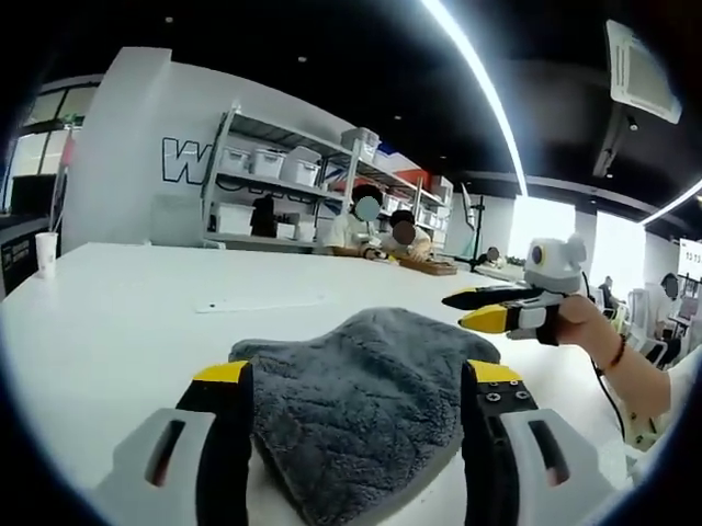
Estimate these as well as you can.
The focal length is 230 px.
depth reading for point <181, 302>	29.4 cm
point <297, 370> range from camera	14.8 cm
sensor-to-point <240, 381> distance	8.0 cm
